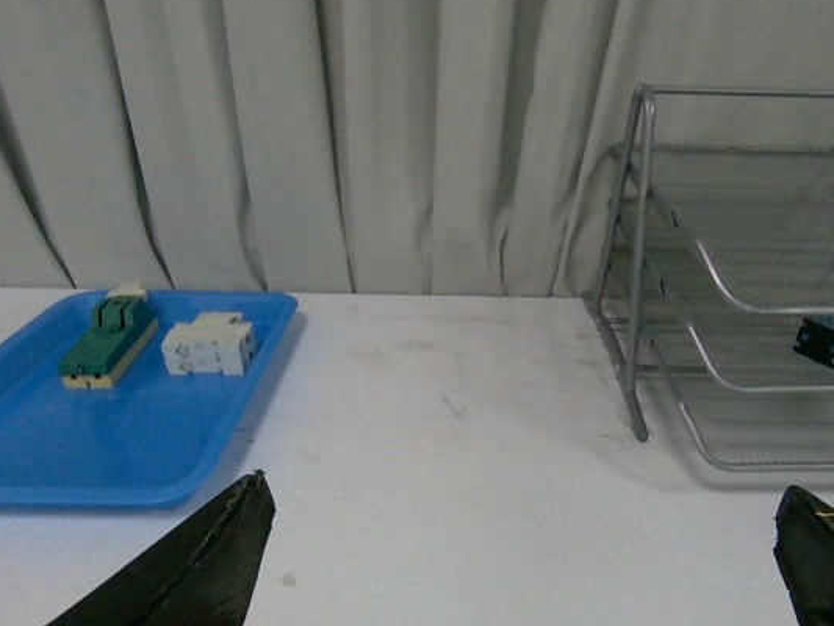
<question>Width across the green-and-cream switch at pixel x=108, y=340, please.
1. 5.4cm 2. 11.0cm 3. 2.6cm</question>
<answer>1</answer>
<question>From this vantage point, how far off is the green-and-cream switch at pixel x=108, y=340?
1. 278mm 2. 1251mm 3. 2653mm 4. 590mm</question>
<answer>4</answer>
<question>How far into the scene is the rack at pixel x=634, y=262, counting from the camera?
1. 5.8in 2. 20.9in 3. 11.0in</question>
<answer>2</answer>
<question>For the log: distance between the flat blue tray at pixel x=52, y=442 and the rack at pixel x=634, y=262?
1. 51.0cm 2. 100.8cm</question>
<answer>1</answer>
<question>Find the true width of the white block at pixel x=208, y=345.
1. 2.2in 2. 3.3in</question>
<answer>2</answer>
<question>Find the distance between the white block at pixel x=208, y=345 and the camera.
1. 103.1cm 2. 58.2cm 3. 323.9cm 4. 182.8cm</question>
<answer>2</answer>
